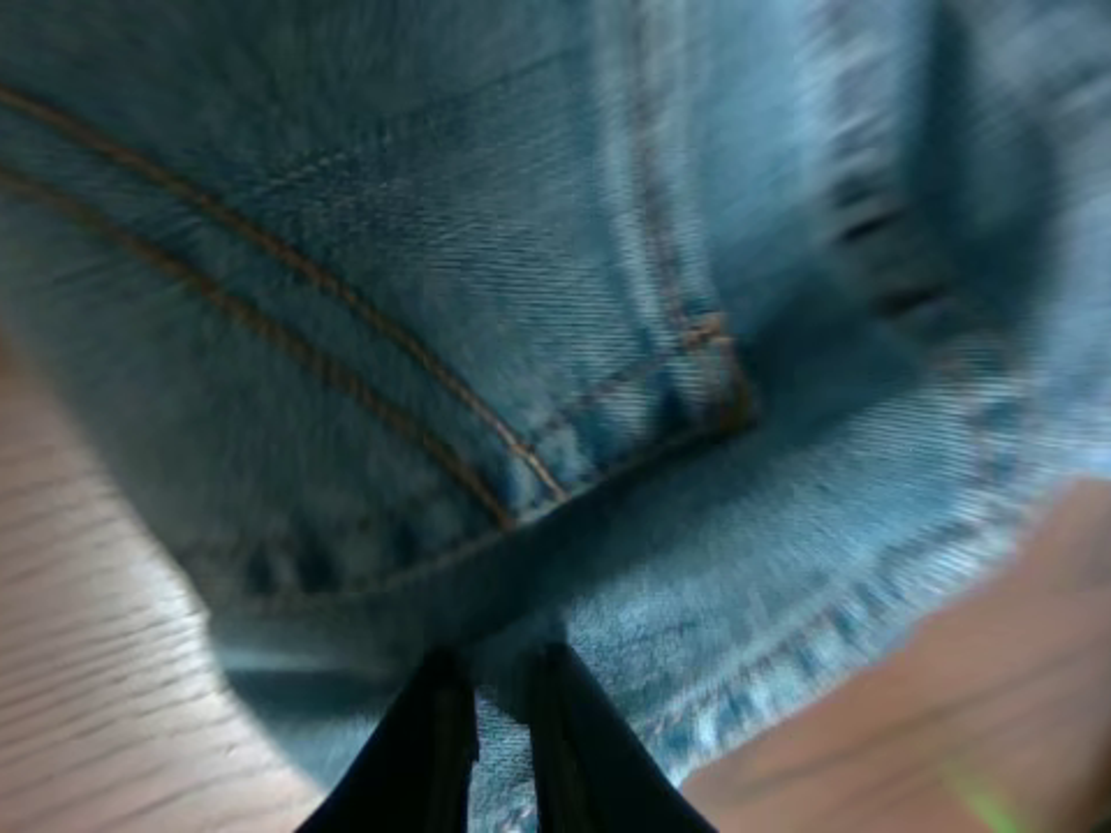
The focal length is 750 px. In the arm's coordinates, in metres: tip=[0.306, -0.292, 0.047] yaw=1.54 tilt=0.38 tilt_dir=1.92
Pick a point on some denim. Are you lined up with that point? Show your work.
Denim: pixel (602, 325)
Going straight down, the gripper lands at: (410, 531)
Error right in the image ≈ 0.039 m
Error up in the image ≈ 0.034 m
Image right, in the arm's axes = (cos(yaw), sin(yaw)) = (cos(1.54), sin(1.54)) = (0.031, 1.000)
Image up, in the arm's axes = (-sin(yaw), cos(yaw)) = (-1.000, 0.031)
Move = error right · image right + error up · image up = 0.039 · (0.031, 1.000) + 0.034 · (-1.000, 0.031) = (-0.033, 0.040) m
Goal = tip + move = (0.306, -0.292) + (-0.033, 0.040) = (0.273, -0.252) m
Length of the move = √((-0.033)² + 0.040²) = 0.052 m
Lined up (within 0.02 m)? 0.052 ≥ 0.02, so no
